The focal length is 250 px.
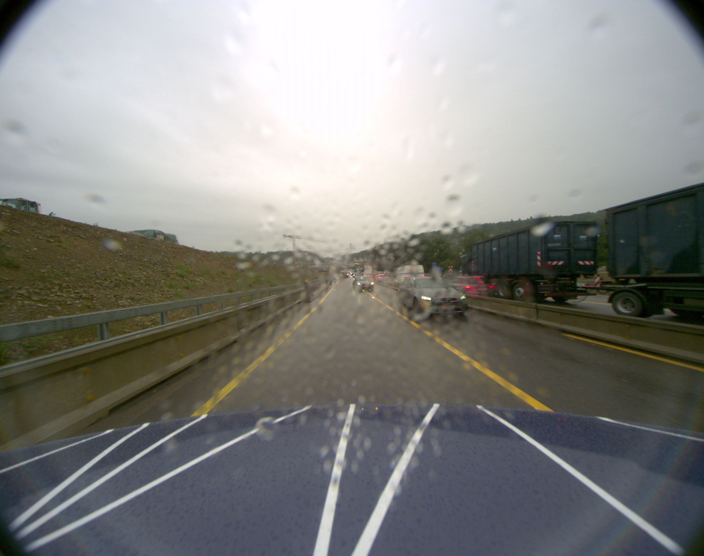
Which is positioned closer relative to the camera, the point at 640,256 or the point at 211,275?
the point at 640,256

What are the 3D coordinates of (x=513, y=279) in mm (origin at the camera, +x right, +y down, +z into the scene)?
(9239, -78, 14258)

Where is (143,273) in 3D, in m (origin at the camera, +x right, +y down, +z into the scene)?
(-10.69, -0.38, 12.60)

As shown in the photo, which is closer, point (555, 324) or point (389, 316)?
point (555, 324)

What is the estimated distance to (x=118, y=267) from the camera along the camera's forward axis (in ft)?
38.4

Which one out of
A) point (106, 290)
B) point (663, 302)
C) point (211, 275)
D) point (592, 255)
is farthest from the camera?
point (211, 275)

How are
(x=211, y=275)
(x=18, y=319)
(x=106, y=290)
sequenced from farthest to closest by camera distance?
(x=211, y=275) > (x=106, y=290) > (x=18, y=319)

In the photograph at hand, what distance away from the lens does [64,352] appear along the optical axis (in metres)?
5.65

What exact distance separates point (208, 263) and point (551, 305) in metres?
25.6

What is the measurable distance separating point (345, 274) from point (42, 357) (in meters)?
71.8

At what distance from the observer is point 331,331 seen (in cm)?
767

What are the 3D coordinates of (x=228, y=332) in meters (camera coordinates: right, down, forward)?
(-3.09, 1.28, 6.11)

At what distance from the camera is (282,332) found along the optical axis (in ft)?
25.7

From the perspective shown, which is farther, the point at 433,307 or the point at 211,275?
the point at 211,275

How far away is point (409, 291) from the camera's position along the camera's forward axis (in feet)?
35.7

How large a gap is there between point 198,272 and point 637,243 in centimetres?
2278

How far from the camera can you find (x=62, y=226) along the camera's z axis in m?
12.3

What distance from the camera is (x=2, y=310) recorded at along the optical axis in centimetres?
588

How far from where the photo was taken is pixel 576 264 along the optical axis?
10.3 m

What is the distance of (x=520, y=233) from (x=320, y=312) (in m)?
10.9

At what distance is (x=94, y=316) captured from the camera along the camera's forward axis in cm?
737

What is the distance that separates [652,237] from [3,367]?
15.6m

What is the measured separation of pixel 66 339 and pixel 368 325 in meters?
6.62
